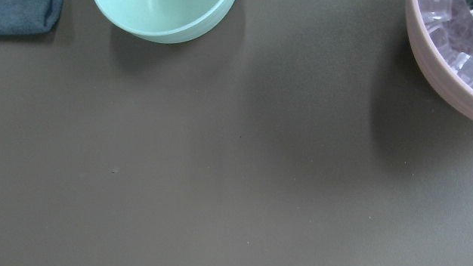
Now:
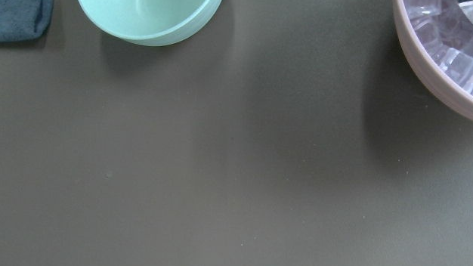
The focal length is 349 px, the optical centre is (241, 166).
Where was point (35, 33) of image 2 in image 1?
[45, 27]
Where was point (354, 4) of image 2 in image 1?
[364, 9]
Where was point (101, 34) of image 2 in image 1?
[113, 29]
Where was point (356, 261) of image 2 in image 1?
[361, 260]
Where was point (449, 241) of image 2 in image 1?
[453, 242]
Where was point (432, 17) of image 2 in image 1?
[442, 23]
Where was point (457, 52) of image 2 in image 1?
[468, 56]
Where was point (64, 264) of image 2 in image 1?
[67, 259]
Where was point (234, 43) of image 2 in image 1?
[245, 43]
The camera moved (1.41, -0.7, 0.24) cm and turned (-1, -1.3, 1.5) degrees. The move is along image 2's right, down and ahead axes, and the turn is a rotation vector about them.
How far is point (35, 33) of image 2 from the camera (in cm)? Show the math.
Match in image 1: (45, 27)
Lens distortion: small
With the camera's turn undone = (45, 27) rotated by (1, 1.3, -1.5) degrees = (50, 27)
Disparity in x = 50 - 35 = 15 px
Pixels from centre = 50 - 241 = -191 px
Depth = (focal length * move right - pixels from centre * move ahead) / disparity = (349 * 1.41 - (-191) * 0.24) / 15 = (492.09 - (-45.84)) / 15 = 537.93 / 15 = 35.9 cm
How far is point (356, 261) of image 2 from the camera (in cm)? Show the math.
Match in image 1: (361, 260)
Lens distortion: small
With the camera's turn undone = (361, 260) rotated by (1, 1.3, -1.5) degrees = (372, 251)
Disparity in x = 372 - 356 = 16 px
Pixels from centre = 372 - 241 = 131 px
Depth = (focal length * move right - pixels from centre * move ahead) / disparity = (349 * 1.41 - 131 * 0.24) / 16 = (492.09 - 31.44) / 16 = 460.65 / 16 = 28.8 cm
